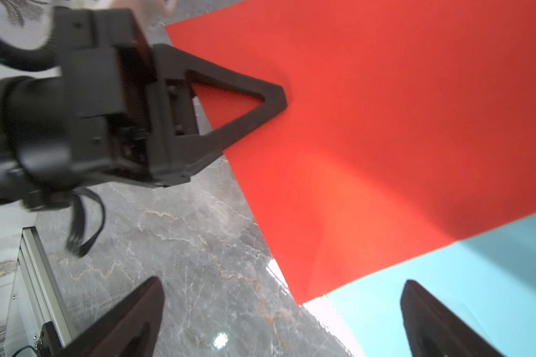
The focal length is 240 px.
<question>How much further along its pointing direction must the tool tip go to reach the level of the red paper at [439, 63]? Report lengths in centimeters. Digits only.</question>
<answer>7.0</answer>
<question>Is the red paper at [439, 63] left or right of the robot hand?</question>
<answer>right</answer>
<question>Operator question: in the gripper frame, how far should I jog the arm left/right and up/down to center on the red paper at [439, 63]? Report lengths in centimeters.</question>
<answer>right by 8.3 / up by 7.4</answer>
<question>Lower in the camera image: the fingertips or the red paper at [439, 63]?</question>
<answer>the fingertips</answer>
